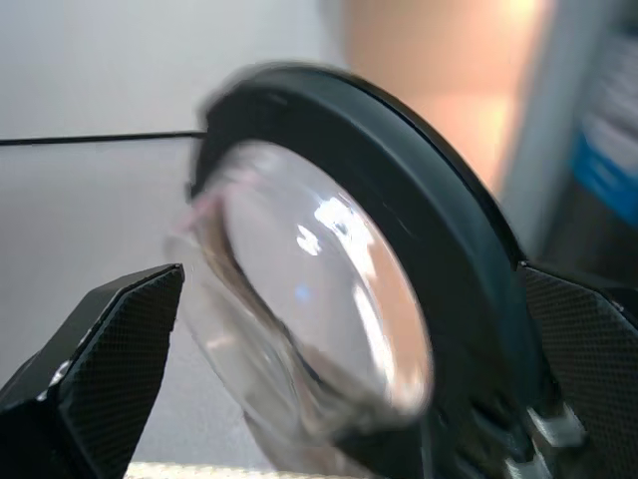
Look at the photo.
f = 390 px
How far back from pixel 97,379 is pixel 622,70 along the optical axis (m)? 0.113 m
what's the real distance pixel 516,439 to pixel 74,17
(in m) 1.861 m
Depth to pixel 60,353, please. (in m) 0.066 m
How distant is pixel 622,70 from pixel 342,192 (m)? 0.152 m
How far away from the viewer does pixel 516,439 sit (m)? 0.228 m
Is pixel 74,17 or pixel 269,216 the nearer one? pixel 269,216
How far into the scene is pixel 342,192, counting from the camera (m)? 0.251 m
